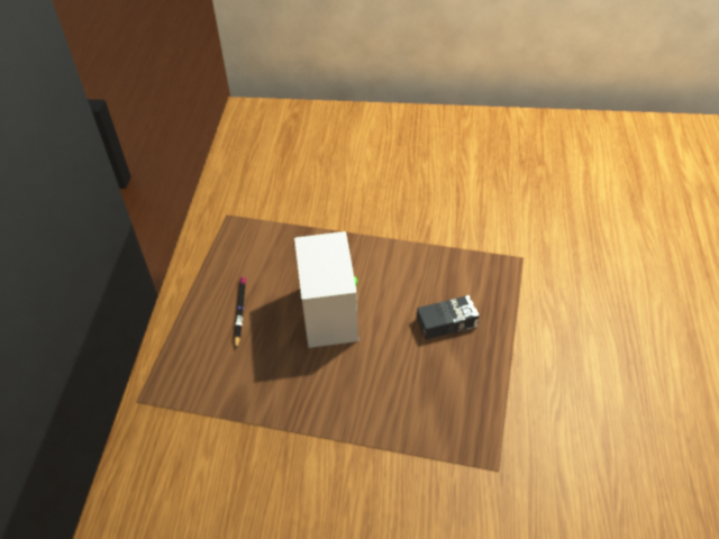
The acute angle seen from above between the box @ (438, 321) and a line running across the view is 16°.
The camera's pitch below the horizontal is 49°.
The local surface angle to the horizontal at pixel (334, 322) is 90°.
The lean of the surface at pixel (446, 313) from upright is 90°.
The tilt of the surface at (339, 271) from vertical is 90°.
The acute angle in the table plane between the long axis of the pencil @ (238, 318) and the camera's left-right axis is 89°.
